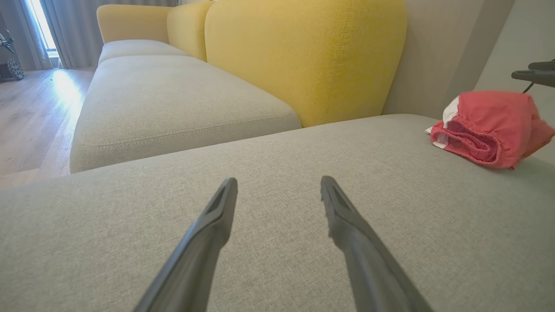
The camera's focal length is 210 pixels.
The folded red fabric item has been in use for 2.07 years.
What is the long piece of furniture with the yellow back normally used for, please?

Sitting or lounging on

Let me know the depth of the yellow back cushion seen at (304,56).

Approx. 624 mm.

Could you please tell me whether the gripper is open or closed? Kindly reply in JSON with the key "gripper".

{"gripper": "open"}

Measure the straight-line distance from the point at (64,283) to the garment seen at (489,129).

Approx. 574 mm.

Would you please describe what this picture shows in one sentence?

A gripper's two dark fingers reach over a light grey sofa with yellow back cushions, with a bundled red cloth lying on the right and a wooden floor and curtains in the background.

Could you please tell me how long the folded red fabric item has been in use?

2.07 years

